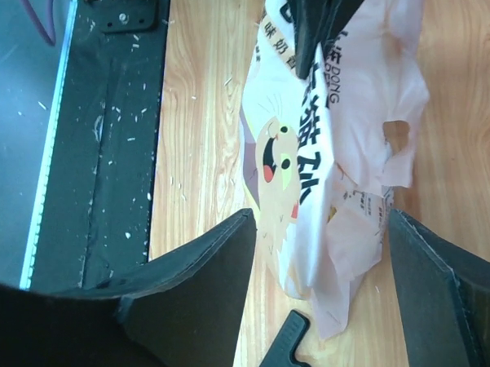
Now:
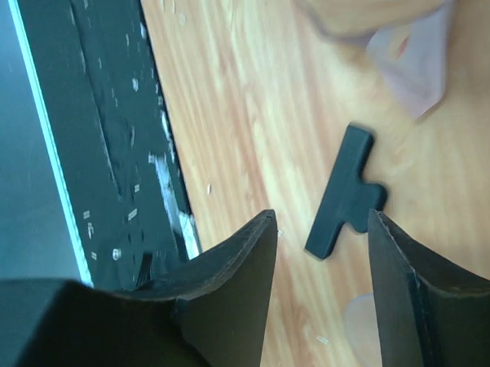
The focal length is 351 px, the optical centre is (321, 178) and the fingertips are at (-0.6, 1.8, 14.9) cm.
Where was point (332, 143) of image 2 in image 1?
[276, 321]
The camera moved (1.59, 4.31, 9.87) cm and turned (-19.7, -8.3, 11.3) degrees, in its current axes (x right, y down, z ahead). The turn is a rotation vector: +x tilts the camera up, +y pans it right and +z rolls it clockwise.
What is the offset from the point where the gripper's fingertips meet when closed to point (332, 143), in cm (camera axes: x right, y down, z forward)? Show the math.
Same point in image 1: (276, 321)
Lens distortion: small
Corrected for the turn = (276, 321) rotated by (19.7, 8.3, -11.3) degrees = (344, 194)
Parallax in y = 194 - 143 = 51 px
Pixels from centre = 194 - 178 = 16 px
Depth = (focal length * move down - pixels from centre * move ahead) / parallax = (351 * 4.31 - 16 * 9.87) / 51 = (1512.81 - 157.92) / 51 = 1354.89 / 51 = 26.6 cm
Right of the camera = (x - centre x) * depth / focal length = (332 - 321) * 26.6 / 351 = 0.8 cm
Down from the camera = (y - centre y) * depth / focal length = (143 - 178) * 26.6 / 351 = -2.7 cm
From the fingertips = (right, down, depth) - fingertips = (0.8, -2.7, 26.6) - (-0.6, 1.8, 14.9) = (1.4, -4.5, 11.7) cm
If I closed now, would that point be between the fingertips? no
